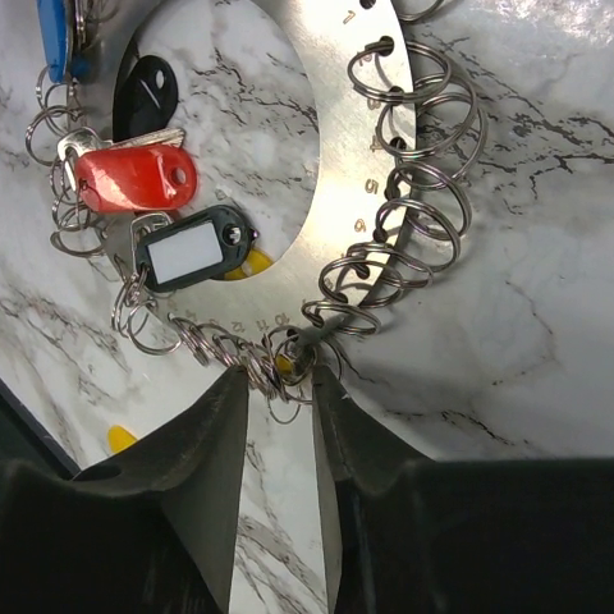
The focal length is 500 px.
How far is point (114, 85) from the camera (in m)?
0.17
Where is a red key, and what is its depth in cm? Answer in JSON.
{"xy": [151, 178], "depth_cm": 17.0}
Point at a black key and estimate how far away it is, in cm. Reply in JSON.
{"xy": [206, 246], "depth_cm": 16.7}
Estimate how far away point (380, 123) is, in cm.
12.1
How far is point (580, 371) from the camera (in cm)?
11.7
